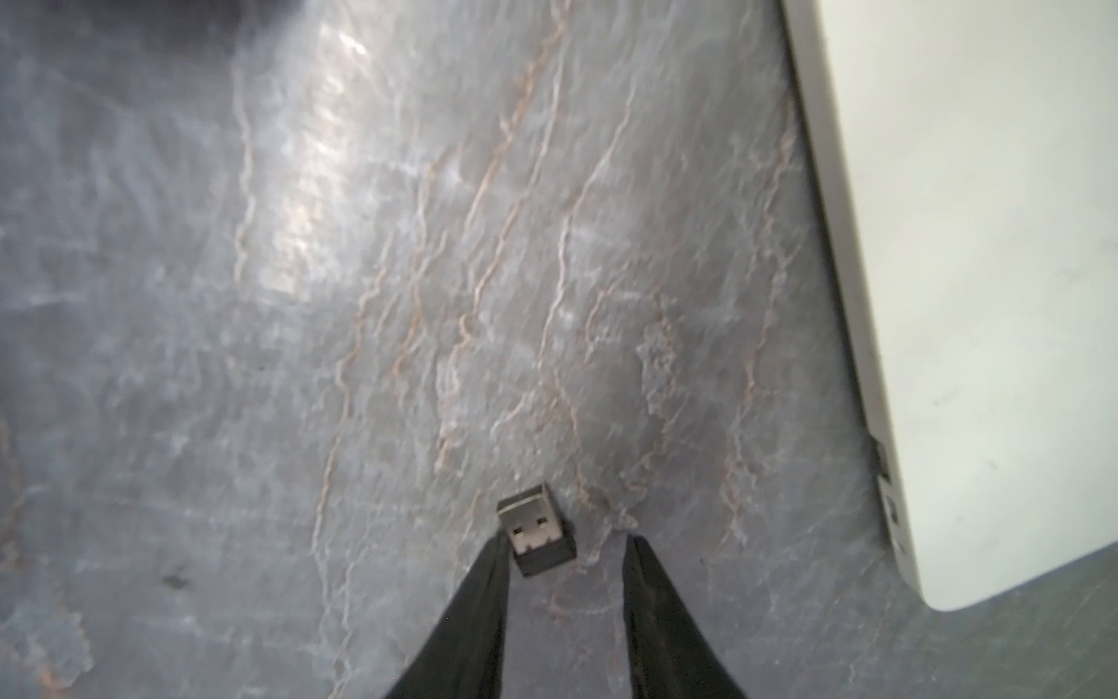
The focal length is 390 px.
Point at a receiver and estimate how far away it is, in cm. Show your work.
Location: (535, 530)
Endpoints: (509, 541), (564, 518)
Apparent size = √((564 - 509)² + (541 - 518)²) = 60 px
Physical size ≈ 1.4 cm
Distance = focal length · physical size / apparent size = 390 · 1.4 / 60 = 9.1 cm
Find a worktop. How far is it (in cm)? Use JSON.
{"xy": [364, 302], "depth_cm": 7.6}
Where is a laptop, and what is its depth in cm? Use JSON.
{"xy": [998, 272], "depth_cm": 7.2}
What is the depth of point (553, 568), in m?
0.099
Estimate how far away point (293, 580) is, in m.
0.096
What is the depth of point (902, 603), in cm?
12.0
